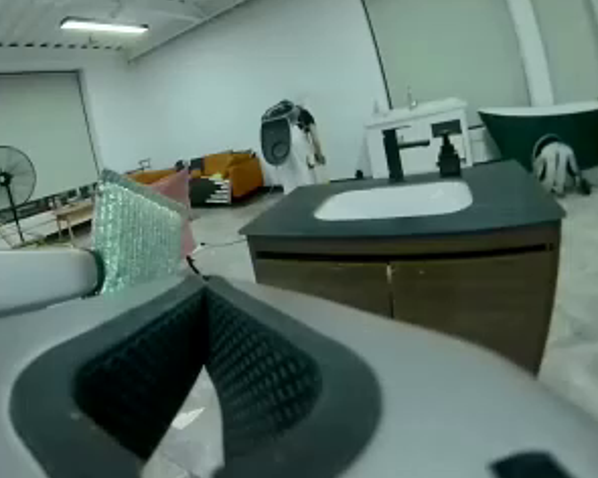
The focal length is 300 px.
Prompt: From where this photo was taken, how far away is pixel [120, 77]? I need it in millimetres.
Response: 4056mm.

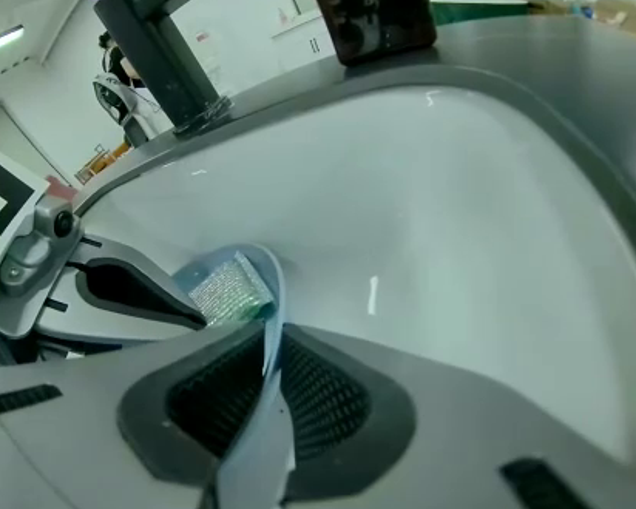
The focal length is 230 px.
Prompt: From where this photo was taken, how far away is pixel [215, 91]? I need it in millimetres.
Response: 173mm.

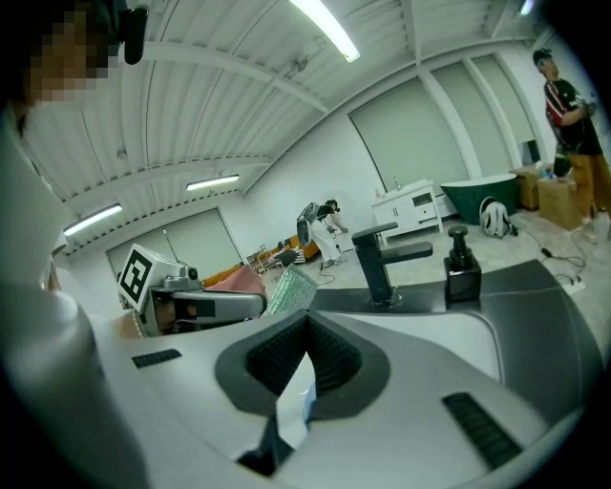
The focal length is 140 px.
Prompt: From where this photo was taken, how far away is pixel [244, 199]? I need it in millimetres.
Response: 4658mm.

